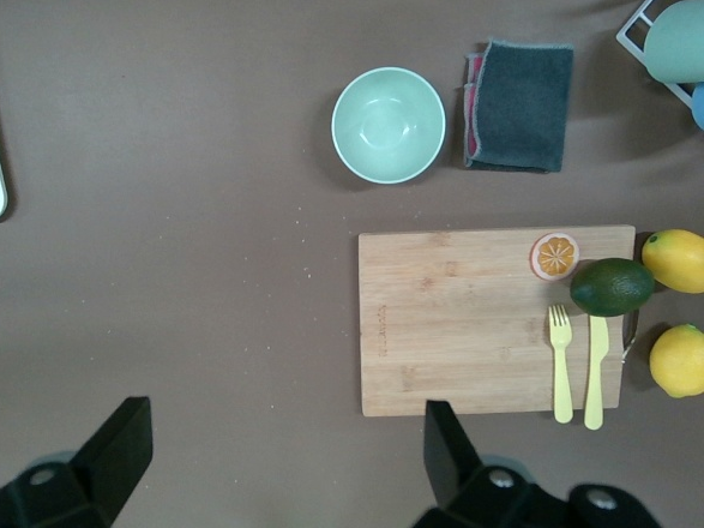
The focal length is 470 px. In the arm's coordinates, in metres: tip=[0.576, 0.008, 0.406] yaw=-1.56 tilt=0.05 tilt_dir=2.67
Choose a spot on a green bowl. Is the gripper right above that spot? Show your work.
Green bowl: pixel (387, 120)
Spot straight below the gripper: (319, 235)
Error right in the image ≈ 0.079 m
Error up in the image ≈ 0.135 m
Image right, in the arm's axes = (cos(yaw), sin(yaw)) = (cos(-1.56), sin(-1.56)) = (0.011, -1.000)
Image up, in the arm's axes = (-sin(yaw), cos(yaw)) = (1.000, 0.011)
Move = error right * image right + error up * image up = 0.079 * (0.011, -1.000) + 0.135 * (1.000, 0.011) = (0.136, -0.078) m
New position = tip + move = (0.576, 0.008) + (0.136, -0.078) = (0.712, -0.070) m
Length of the move = sqrt(0.136^2 + (-0.078)^2) = 0.157 m
Lined up (within 0.02 m)? 0.157 >= 0.02, so no
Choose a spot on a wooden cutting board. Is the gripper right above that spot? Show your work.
Wooden cutting board: pixel (455, 303)
Spot straight below the gripper: (319, 235)
Error right in the image ≈ 0.164 m
Error up in the image ≈ -0.082 m
Image right, in the arm's axes = (cos(yaw), sin(yaw)) = (cos(-1.56), sin(-1.56)) = (0.011, -1.000)
Image up, in the arm's axes = (-sin(yaw), cos(yaw)) = (1.000, 0.011)
Move = error right * image right + error up * image up = 0.164 * (0.011, -1.000) + (-0.082) * (1.000, 0.011) = (-0.080, -0.165) m
New position = tip + move = (0.576, 0.008) + (-0.080, -0.165) = (0.496, -0.157) m
Length of the move = sqrt((-0.080)^2 + (-0.165)^2) = 0.183 m
Lined up (within 0.02 m)? 0.183 >= 0.02, so no
